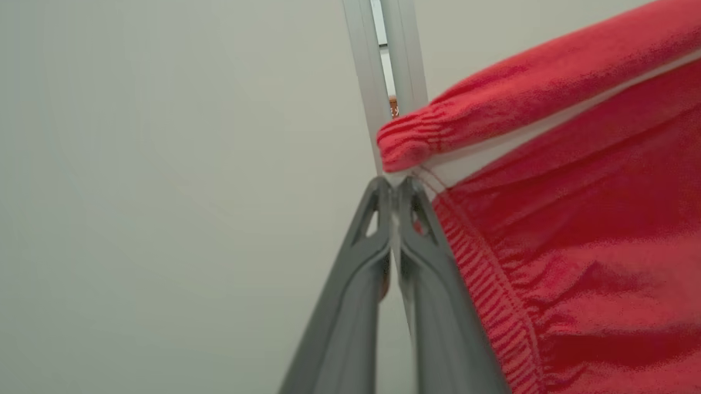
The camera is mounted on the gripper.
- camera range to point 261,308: 18.7 inches
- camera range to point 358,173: 17.7 inches
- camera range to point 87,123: 15.5 inches
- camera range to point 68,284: 17.2 inches
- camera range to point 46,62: 14.7 inches
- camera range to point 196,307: 18.2 inches
